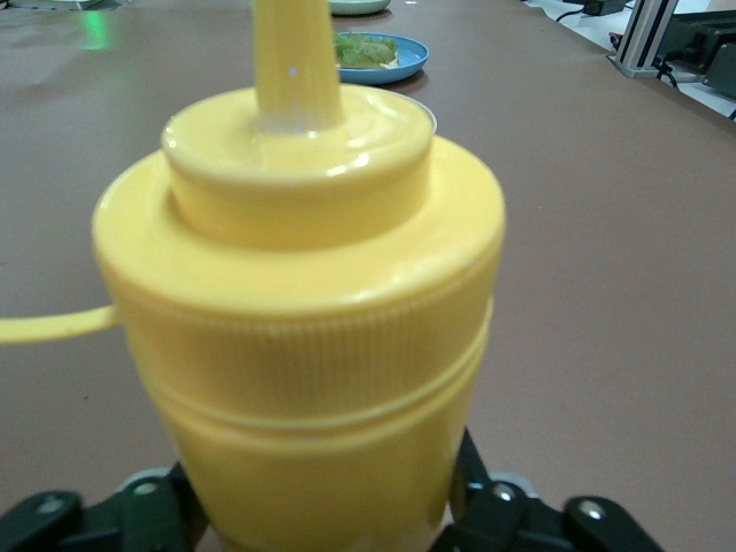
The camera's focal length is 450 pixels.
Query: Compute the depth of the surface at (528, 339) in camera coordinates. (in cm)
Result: Approximately 25.9 cm.
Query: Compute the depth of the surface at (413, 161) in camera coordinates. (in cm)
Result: Approximately 7.2 cm.
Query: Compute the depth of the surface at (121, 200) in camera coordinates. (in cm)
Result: Approximately 7.6 cm.
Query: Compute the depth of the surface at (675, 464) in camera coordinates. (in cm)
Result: Approximately 20.4 cm.
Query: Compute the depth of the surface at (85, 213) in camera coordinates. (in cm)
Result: Approximately 35.2 cm.
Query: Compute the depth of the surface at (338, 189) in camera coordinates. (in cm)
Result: Approximately 6.6 cm.
